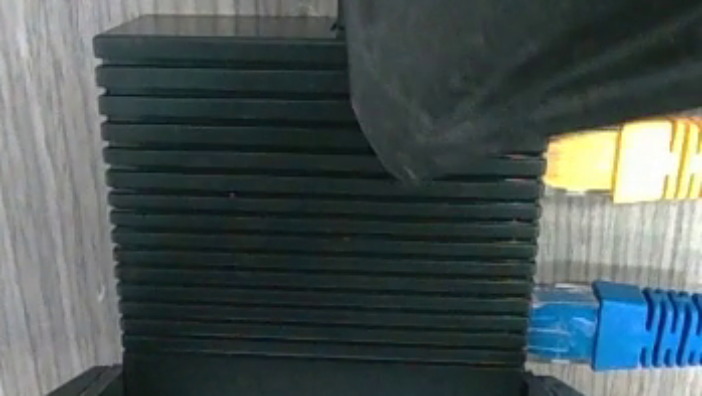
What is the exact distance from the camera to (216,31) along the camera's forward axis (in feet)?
0.414

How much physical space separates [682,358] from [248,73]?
8.6 cm

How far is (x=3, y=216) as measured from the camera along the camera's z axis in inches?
6.35

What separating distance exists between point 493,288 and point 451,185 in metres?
0.018

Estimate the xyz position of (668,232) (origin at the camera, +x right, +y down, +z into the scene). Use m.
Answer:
(0.057, 0.006, 0.156)

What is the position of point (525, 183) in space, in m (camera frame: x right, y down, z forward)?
(0.025, -0.002, 0.127)

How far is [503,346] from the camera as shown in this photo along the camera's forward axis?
13.4 centimetres

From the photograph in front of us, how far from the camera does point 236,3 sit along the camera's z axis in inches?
5.86

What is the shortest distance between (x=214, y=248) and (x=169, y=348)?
1.9cm

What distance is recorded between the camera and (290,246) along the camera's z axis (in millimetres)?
131

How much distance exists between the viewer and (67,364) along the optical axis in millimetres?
169

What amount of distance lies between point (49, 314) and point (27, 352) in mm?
10

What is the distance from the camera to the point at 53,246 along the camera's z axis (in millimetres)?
163

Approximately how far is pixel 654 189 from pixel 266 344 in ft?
0.217

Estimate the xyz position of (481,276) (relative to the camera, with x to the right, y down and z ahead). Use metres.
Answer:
(0.020, 0.012, 0.131)

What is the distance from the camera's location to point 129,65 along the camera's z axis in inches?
4.90

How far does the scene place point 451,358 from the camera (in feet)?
0.442

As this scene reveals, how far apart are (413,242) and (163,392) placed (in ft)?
0.159
